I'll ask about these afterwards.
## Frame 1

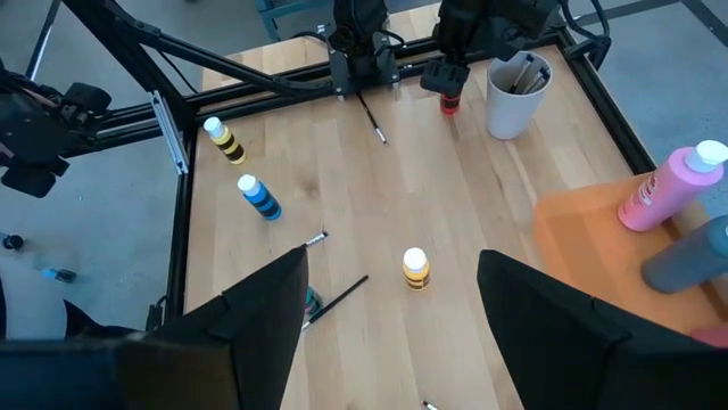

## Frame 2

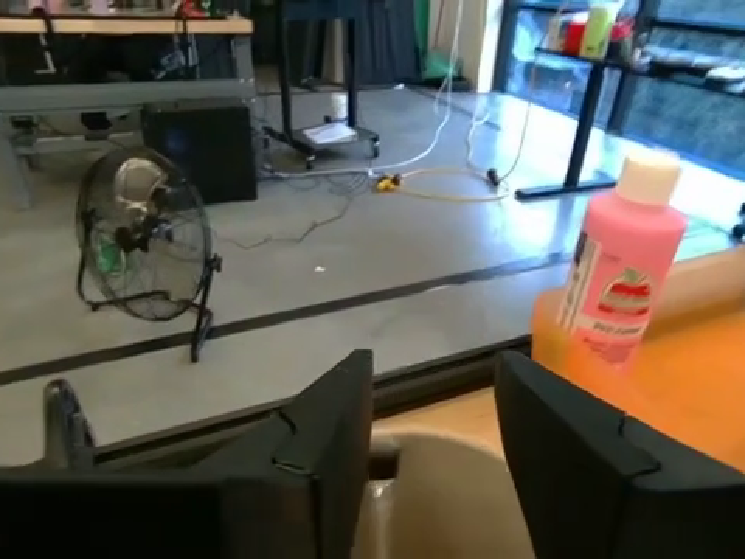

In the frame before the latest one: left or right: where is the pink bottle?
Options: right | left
right

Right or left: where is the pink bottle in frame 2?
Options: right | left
right

